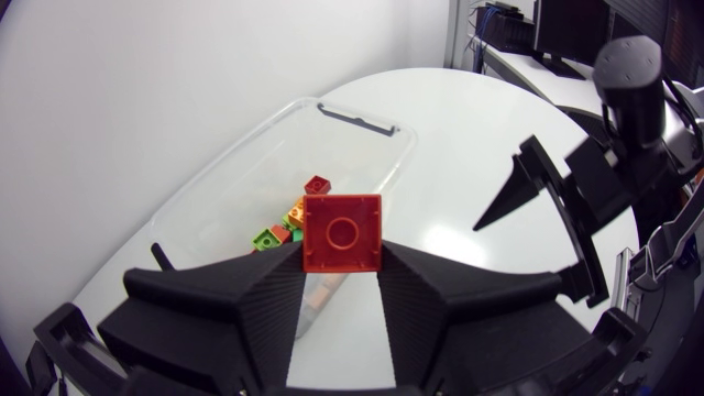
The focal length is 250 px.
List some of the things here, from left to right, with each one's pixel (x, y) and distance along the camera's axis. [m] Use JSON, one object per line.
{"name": "clear plastic container", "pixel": [216, 216], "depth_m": 0.285}
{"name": "green toy brick", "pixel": [265, 240], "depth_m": 0.338}
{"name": "orange toy brick", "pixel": [296, 215], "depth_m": 0.368}

